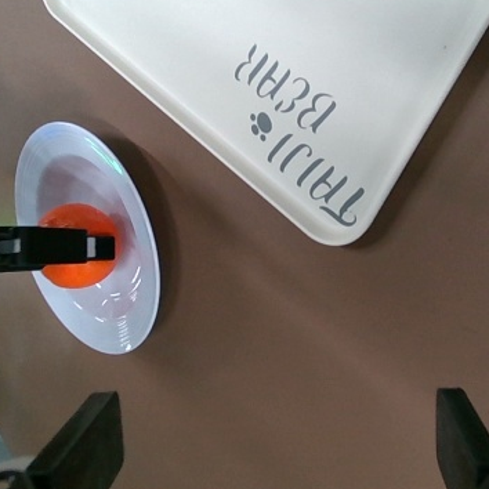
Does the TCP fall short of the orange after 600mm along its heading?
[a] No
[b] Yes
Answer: [a] No
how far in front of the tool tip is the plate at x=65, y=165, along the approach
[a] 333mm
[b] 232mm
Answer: [a] 333mm
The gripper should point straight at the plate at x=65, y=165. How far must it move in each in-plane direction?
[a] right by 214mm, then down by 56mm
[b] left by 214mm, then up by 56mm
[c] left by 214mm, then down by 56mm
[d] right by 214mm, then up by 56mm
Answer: [b] left by 214mm, then up by 56mm
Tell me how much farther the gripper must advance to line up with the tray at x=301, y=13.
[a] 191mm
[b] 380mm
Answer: [a] 191mm
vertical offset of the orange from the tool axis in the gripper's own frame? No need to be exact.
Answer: up by 14mm
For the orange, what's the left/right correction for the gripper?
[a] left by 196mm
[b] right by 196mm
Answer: [a] left by 196mm
